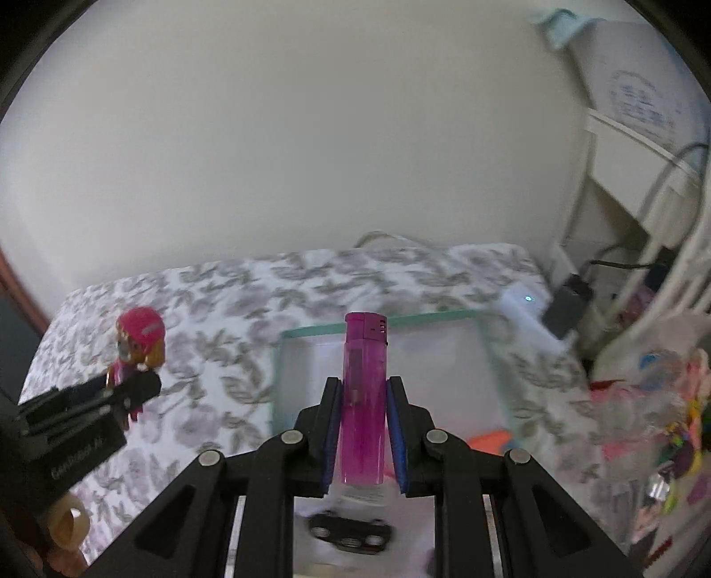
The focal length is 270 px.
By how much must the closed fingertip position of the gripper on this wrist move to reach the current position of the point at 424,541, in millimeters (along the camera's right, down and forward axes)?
(57, 169, 48)

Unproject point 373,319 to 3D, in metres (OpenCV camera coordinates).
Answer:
(0.006, 0.003, 0.131)

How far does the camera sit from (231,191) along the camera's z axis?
38.9cm

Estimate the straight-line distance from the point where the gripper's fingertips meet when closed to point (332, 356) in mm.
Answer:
187

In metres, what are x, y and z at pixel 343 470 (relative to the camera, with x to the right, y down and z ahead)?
(-0.007, 0.070, 0.107)

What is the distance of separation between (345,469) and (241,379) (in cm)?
24.1

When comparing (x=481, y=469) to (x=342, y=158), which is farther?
(x=342, y=158)

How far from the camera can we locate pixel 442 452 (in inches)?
2.77

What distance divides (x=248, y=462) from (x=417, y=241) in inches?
17.66

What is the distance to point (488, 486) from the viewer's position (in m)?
0.06

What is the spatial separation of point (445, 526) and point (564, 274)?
523 mm

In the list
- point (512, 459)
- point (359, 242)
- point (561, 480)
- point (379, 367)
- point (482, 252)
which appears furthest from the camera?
point (359, 242)

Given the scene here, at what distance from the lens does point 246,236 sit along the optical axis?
45.4 cm

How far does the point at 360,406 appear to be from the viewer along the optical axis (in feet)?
0.38

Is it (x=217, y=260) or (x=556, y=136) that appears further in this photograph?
(x=217, y=260)

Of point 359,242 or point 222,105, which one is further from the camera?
point 359,242

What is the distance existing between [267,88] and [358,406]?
40.7 centimetres

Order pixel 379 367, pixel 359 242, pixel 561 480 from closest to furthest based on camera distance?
pixel 379 367 → pixel 561 480 → pixel 359 242

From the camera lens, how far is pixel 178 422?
0.878ft

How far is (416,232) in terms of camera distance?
1.478 feet

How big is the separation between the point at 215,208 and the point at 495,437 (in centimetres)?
52.4

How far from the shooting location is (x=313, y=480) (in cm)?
6.5

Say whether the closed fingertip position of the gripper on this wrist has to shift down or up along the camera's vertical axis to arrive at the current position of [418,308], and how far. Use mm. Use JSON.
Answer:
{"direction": "up", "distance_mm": 43}

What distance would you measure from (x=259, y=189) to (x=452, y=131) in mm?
313

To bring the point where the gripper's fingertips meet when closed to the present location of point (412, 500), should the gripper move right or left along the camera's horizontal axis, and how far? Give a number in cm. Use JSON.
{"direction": "right", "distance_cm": 4.7}

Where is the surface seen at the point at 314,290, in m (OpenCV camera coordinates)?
(-0.065, -0.032, 0.386)

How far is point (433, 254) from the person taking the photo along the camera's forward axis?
1.365 ft
